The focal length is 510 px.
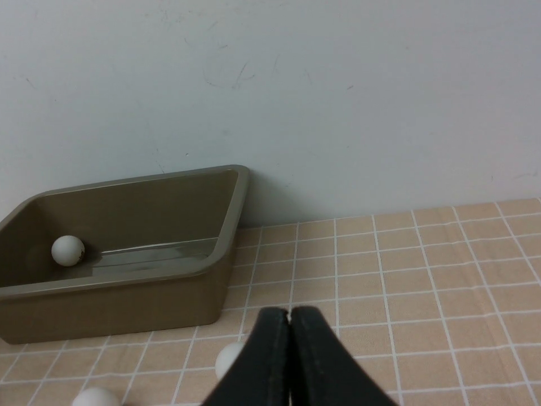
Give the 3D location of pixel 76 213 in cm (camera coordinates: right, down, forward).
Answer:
(-25.4, 1.4, 67.3)

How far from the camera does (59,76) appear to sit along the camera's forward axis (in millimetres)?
613

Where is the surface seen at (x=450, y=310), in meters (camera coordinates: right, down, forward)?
(0.167, 0.100, 0.473)

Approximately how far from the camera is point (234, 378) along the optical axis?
0.084 meters

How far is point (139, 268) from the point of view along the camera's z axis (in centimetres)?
63.7

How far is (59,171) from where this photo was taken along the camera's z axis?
683mm

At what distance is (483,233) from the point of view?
1.873 feet

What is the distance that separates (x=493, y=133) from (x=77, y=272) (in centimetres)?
53.3

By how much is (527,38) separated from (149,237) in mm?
498

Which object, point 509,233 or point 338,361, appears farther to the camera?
point 509,233

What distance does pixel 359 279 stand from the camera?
21.19 inches

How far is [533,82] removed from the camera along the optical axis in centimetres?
54.9

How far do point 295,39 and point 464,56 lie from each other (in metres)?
0.179

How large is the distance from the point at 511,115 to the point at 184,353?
43.3 cm

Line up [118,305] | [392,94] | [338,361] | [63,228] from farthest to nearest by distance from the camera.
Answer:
[63,228] → [392,94] → [118,305] → [338,361]

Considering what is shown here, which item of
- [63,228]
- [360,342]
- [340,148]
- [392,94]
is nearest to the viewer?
[360,342]

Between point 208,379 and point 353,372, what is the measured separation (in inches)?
15.68

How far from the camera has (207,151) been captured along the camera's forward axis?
64.1cm

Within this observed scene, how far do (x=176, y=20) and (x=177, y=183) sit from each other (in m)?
0.193

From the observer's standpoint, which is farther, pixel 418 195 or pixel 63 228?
pixel 63 228

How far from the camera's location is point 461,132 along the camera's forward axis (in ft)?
1.925

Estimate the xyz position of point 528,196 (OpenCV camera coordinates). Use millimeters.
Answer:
(310, -8, 616)

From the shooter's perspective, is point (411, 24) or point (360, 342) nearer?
point (360, 342)
